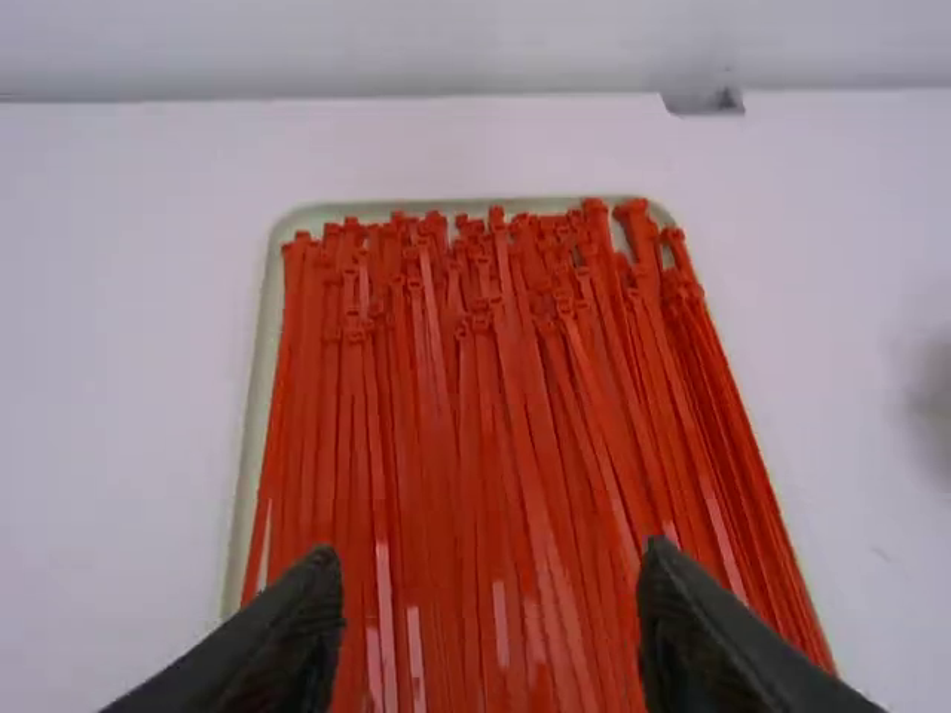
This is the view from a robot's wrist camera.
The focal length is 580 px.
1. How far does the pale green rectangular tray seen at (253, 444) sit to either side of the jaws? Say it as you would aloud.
left twelve centimetres
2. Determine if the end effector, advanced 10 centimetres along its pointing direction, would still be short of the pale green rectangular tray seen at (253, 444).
yes
